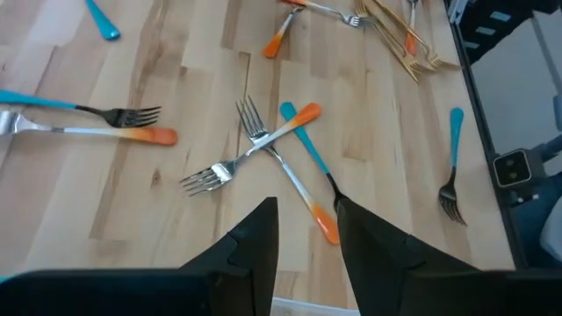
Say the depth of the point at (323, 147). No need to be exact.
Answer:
Around 37 centimeters.
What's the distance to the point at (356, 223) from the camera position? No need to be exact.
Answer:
Approximately 8 centimeters.
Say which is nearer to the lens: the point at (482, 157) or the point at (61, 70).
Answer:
The point at (61, 70), I think.
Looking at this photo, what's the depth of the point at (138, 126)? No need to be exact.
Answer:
It's 32 centimeters away.
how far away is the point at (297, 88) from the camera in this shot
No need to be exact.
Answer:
The point at (297, 88) sits about 39 centimeters away.
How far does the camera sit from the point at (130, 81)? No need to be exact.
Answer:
Its depth is about 34 centimeters.
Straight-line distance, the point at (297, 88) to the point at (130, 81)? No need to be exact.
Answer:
I get 21 centimeters.
